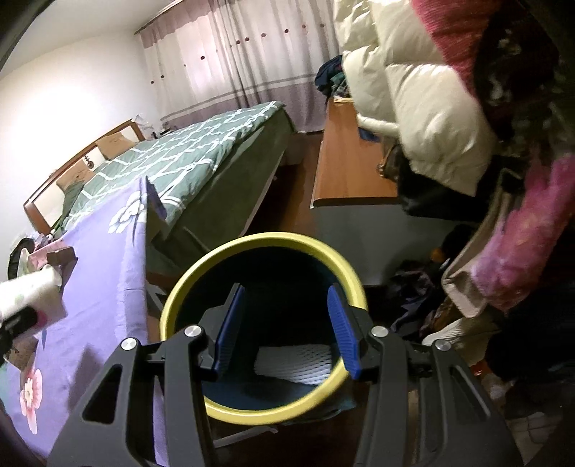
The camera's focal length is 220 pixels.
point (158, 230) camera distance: 0.59 meters
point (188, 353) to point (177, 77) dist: 3.55 meters
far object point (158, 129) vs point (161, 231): Point (158, 129)
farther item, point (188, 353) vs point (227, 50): Point (227, 50)
